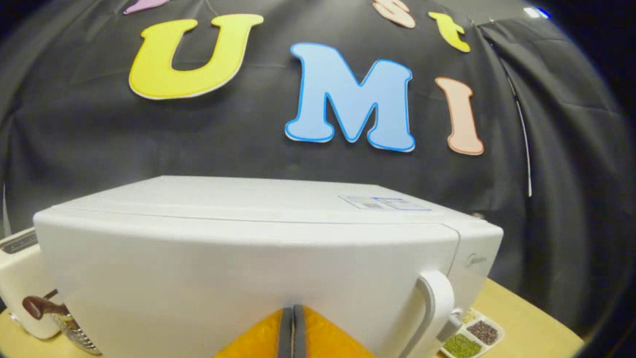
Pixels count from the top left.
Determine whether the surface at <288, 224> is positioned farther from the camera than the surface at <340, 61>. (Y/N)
N

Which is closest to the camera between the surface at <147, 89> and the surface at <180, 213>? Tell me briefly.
The surface at <180, 213> is in front.

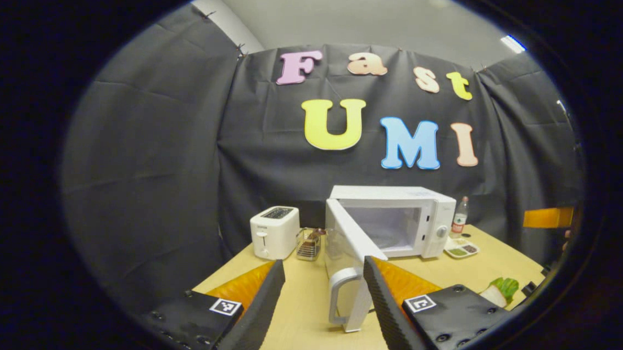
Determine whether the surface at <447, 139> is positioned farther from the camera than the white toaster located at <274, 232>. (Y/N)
Y

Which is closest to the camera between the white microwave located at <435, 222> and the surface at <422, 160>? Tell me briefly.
The white microwave located at <435, 222> is in front.

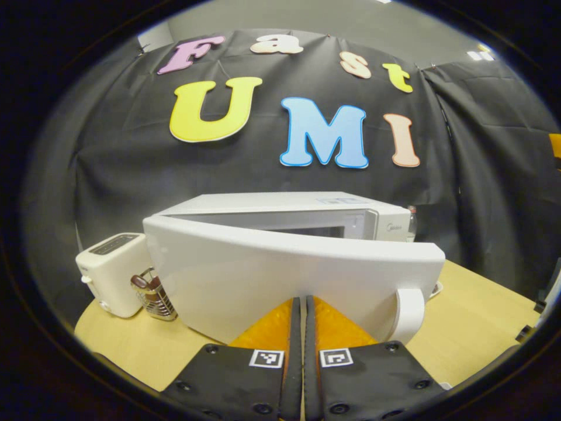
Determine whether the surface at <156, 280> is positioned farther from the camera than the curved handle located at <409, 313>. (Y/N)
Y

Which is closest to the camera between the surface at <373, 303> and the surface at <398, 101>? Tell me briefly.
The surface at <373, 303> is in front.

